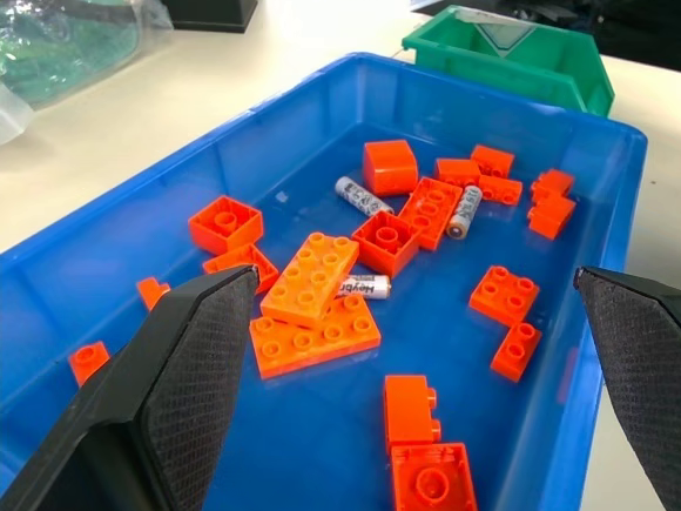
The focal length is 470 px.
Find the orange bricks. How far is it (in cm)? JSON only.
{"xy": [308, 277], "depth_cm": 23.4}
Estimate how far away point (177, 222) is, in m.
0.247
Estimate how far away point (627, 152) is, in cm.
29.4
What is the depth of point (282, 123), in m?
0.304
